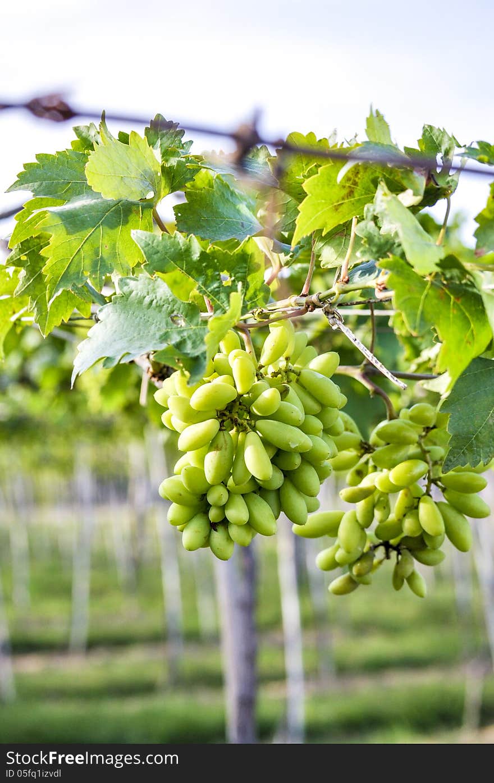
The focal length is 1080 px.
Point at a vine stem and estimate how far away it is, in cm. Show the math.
Pixel: (348, 253)
Opposite edges: (342, 282), (355, 218)
Size in pixels = √((355 - 342)² + (282 - 218)²) = 65 px
Actual size ≈ 5.0 cm
Distance from the camera = focal length × actual size / size in pixels = 1080 × 5.0 / 65 = 83.1 cm
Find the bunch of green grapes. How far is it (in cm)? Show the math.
Pixel: (253, 440)
Opposite edges: (196, 548), (305, 334)
Size in pixels = √((305 - 196)² + (548 - 334)²) = 240 px
Actual size ≈ 17.9 cm
Distance from the camera = focal length × actual size / size in pixels = 1080 × 17.9 / 240 = 80.5 cm
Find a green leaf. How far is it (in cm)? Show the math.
Pixel: (206, 269)
Opposite edges: (137, 243), (269, 289)
Size in pixels = √((269 - 137)² + (289 - 243)²) = 140 px
Actual size ≈ 10.6 cm
Distance from the camera = focal length × actual size / size in pixels = 1080 × 10.6 / 140 = 81.8 cm
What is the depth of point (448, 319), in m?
0.767
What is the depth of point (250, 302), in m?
0.837
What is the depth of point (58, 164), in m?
0.917
